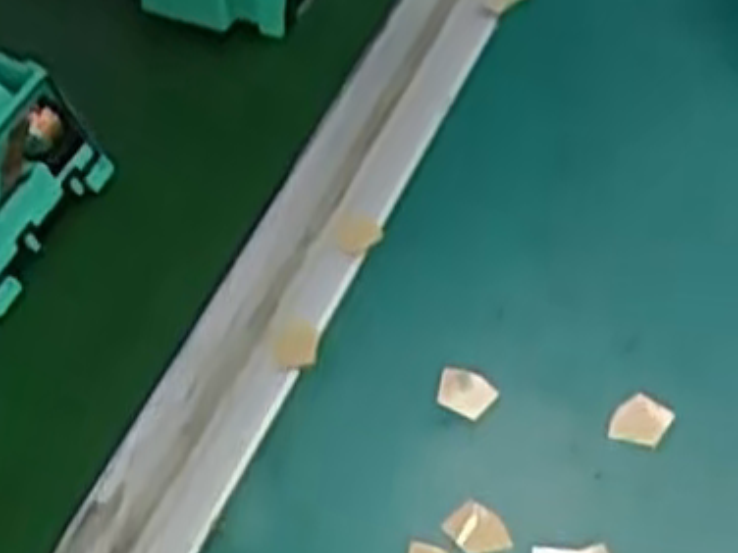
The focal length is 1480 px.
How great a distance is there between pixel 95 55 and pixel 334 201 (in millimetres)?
107

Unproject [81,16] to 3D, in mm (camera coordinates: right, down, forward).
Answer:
(-103, -94, 528)

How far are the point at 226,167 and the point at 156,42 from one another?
6.1cm

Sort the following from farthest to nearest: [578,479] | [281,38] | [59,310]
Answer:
[281,38] > [59,310] > [578,479]

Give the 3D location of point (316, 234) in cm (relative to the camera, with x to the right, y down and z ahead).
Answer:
(-1.7, -1.4, 47.9)

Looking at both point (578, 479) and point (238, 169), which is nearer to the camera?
point (578, 479)

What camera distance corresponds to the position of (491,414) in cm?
42.8

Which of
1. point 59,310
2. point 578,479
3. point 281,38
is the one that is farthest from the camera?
point 281,38

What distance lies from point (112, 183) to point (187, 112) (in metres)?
0.038

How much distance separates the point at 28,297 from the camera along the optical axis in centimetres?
47.1

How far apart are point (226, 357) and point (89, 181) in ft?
0.310

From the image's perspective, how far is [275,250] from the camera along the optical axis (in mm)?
473

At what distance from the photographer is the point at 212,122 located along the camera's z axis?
0.516 meters

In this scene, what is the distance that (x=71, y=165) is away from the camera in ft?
1.609

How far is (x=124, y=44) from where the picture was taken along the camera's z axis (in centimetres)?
52.8

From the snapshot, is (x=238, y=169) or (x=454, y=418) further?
(x=238, y=169)

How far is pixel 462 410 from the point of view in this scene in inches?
16.96

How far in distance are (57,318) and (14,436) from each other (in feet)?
0.152

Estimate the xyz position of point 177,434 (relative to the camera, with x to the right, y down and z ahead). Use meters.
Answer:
(-0.056, 0.046, 0.427)

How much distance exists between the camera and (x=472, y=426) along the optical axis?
430 millimetres

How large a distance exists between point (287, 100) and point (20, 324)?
12.8cm

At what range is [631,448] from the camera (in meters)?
0.419
